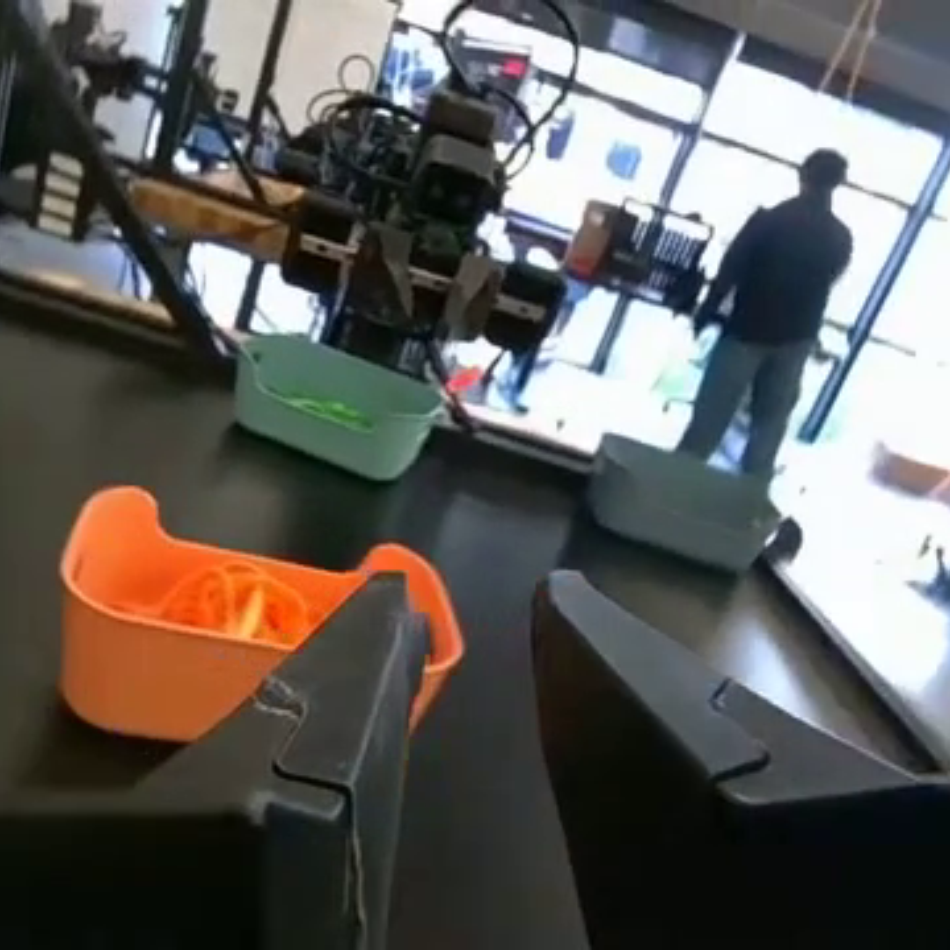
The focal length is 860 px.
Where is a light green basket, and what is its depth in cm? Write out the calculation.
Location: (331, 439)
Edges: (235, 372), (425, 438)
Size in pixels = sqrt((425 - 235)**2 + (438 - 372)**2) = 201 px
Physical size ~ 15.2 cm
Distance = focal length * physical size / size in pixels = 860 * 15.2 / 201 = 65.0 cm
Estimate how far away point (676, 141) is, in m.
3.444
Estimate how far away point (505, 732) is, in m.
0.401
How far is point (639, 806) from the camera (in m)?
0.070
